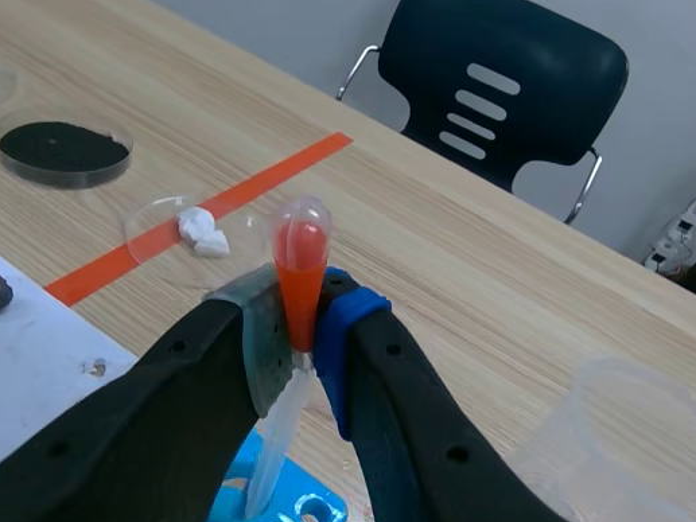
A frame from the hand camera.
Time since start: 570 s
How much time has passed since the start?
570 s have passed since the start.
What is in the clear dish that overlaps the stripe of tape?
Crumpled white material
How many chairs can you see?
One chair
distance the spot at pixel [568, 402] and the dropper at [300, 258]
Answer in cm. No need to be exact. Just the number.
17
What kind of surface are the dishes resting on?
They are resting on a light wood-grain table.
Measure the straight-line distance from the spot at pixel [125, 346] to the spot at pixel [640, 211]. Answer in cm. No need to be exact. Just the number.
174
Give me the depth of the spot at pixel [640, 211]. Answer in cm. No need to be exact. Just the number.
166
